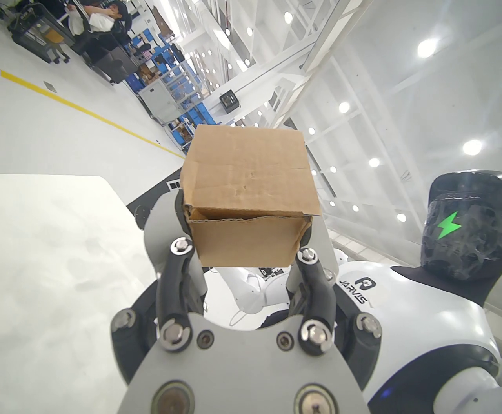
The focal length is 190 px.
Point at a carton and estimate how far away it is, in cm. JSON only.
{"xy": [250, 189], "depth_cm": 10.6}
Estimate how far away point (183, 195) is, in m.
0.104
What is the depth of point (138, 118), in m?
4.291
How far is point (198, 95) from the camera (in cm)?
660.0
